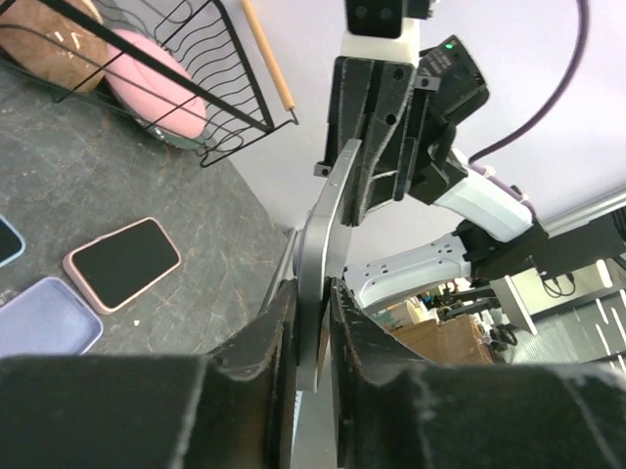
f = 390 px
Work out the vector from the gripper's fingertips to the phone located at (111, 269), giving x, y, z in mm along the camera axes x forward, y left, z up. (272, 227, -18)
